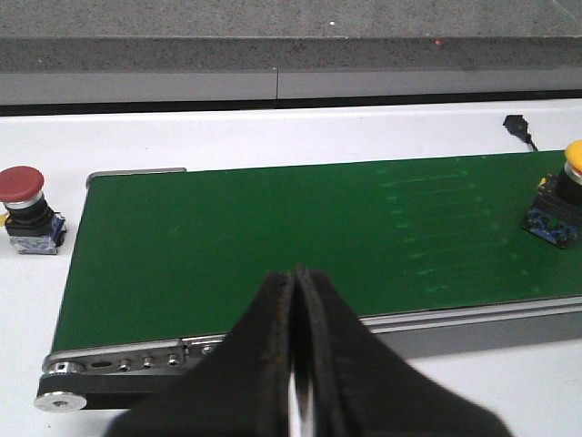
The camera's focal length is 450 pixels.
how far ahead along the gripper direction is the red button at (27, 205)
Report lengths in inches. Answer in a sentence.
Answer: The axial distance from the jaws to the red button at (27, 205) is 9 inches.
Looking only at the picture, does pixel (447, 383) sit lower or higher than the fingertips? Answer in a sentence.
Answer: In the picture, pixel (447, 383) appears lower than the fingertips.
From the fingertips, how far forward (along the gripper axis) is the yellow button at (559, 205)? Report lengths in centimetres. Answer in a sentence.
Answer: For the fingertips to be even with the yellow button at (559, 205), the arm must advance 21 centimetres.
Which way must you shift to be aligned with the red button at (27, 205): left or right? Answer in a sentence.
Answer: In this image, the red button at (27, 205) sits on the gripper's left.
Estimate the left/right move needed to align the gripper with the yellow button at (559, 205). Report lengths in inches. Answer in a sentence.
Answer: The left/right gap between the gripper fingers and the yellow button at (559, 205) measures 8 inches to the right.
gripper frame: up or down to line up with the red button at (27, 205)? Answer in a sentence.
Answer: In gripper coordinates, the vertical direction toward the red button at (27, 205) is down.
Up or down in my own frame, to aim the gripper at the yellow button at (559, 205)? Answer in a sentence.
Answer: In the gripper's own frame, pointing straight at the yellow button at (559, 205) requires the gripper to move down.
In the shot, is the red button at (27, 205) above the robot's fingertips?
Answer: Yes.
